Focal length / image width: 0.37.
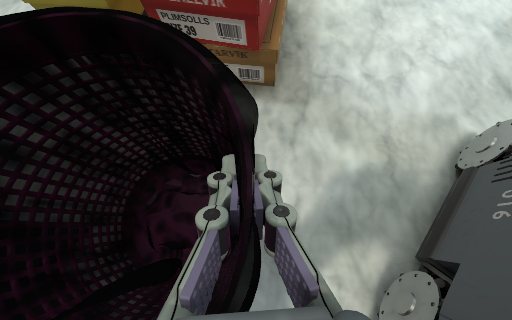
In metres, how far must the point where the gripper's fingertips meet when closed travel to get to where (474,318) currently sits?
0.28

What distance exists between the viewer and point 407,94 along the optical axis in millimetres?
492

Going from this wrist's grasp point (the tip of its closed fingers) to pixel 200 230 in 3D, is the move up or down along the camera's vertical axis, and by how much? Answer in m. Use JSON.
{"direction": "down", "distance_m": 0.017}

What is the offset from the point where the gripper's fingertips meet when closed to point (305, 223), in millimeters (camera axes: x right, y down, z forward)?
(106, 113, 264)

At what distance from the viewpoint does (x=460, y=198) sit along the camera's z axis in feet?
1.06

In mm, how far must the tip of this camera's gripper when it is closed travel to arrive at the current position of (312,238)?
313

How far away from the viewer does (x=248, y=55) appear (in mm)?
434

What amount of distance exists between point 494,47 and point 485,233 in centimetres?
57.9

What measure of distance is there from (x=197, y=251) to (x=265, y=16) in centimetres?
45.1

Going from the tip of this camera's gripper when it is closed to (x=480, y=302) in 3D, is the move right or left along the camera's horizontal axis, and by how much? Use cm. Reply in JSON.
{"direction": "right", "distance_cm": 23.6}

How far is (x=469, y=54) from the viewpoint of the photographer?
52.3 centimetres

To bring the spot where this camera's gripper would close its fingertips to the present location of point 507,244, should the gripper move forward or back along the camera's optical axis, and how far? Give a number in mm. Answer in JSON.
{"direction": "forward", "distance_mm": 81}

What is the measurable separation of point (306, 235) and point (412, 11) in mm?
700

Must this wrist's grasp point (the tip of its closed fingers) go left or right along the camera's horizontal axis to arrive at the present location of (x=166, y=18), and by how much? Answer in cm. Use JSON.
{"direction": "left", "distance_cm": 16.5}

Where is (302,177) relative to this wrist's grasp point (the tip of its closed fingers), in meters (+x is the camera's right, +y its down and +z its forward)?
(0.107, 0.024, 0.296)

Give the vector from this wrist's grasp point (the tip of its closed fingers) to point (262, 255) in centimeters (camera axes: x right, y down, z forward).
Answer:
(2.0, 16.9, 24.8)

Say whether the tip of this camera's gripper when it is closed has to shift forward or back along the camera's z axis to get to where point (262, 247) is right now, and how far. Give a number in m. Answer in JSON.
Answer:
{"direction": "forward", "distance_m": 0.253}

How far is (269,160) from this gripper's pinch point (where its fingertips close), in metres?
0.32

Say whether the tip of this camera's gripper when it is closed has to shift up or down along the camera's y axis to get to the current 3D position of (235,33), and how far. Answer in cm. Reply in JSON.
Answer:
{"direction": "up", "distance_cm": 25.3}

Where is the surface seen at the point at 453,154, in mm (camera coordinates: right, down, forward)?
(425, -12, 436)
